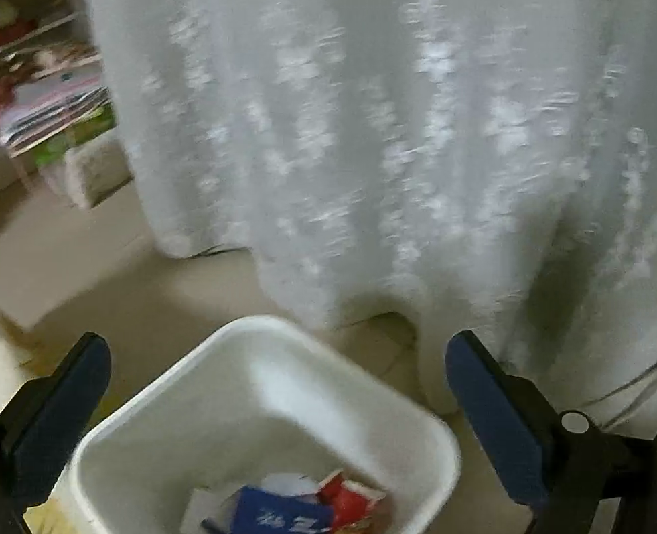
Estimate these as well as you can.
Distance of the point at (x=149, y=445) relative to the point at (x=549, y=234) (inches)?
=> 14.6 inches
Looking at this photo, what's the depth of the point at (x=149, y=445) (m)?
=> 0.311 metres
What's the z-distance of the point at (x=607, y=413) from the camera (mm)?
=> 292 millimetres
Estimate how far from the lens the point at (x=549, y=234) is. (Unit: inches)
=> 11.3 inches
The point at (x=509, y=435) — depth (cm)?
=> 7.9 centimetres
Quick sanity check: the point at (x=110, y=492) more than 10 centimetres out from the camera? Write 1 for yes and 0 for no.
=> 1
